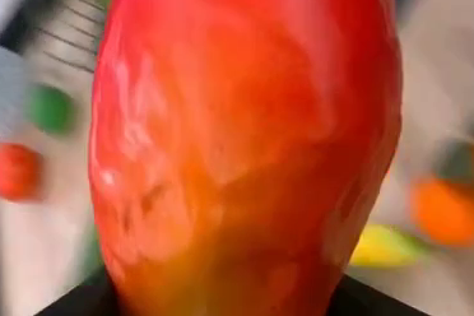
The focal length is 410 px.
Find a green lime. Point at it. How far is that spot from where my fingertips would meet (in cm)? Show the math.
Where the fingertips would meet: at (227, 285), depth ≈ 11.0 cm
Green lime: at (51, 108), depth ≈ 50.0 cm
Forward = object depth - fingertip depth = 50.0 - 11.0 = 39.0 cm
Right of the fingertips ≈ -17.7 cm
Down from the fingertips ≈ -14.5 cm
Straight-line distance = √(forward² + right² + down²) = √(39.0² + (-17.7)² + (-14.5)²) = 45.2 cm
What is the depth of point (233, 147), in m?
0.065
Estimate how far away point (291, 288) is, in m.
0.077
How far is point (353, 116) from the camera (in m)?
0.063
